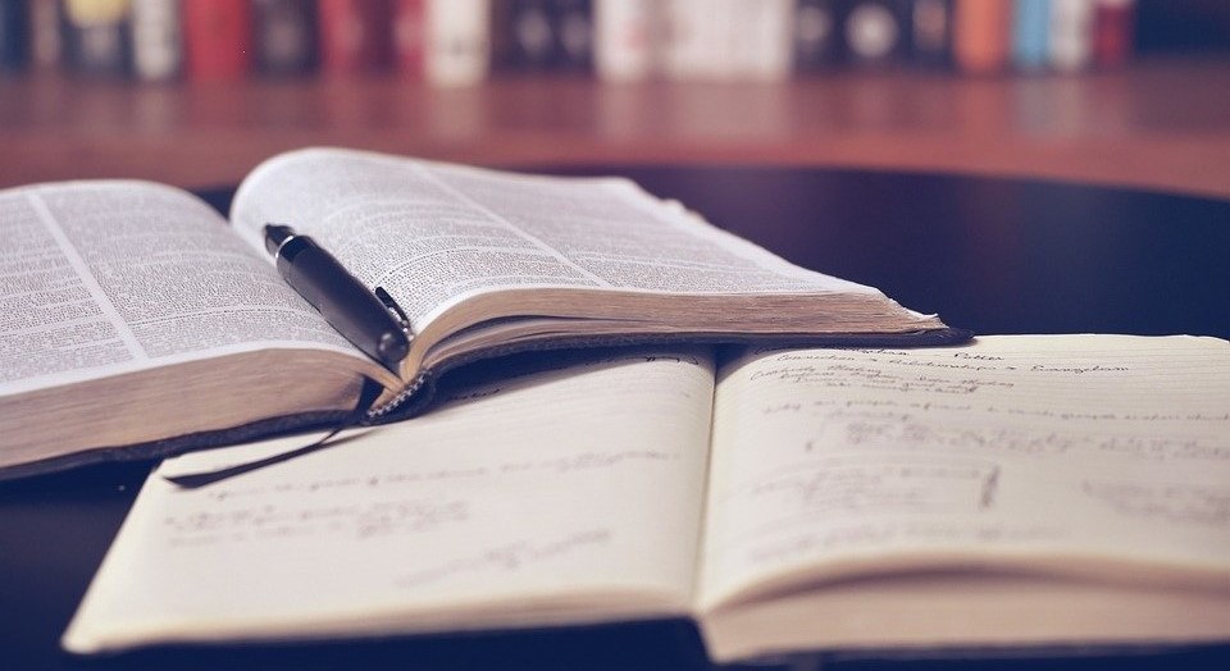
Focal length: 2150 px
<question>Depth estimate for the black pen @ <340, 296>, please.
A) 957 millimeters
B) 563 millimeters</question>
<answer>B) 563 millimeters</answer>
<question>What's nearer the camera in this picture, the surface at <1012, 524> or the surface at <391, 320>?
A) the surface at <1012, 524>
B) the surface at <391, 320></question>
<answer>A) the surface at <1012, 524></answer>
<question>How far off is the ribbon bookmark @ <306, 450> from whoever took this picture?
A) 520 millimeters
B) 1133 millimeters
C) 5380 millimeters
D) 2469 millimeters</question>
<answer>A) 520 millimeters</answer>
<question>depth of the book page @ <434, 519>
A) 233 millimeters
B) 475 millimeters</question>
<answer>B) 475 millimeters</answer>
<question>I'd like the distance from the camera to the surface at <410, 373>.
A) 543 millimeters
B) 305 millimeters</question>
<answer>A) 543 millimeters</answer>
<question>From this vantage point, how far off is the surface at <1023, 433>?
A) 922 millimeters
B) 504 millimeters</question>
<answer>B) 504 millimeters</answer>
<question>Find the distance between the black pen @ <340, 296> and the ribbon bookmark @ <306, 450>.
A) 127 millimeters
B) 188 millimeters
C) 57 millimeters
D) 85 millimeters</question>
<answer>C) 57 millimeters</answer>
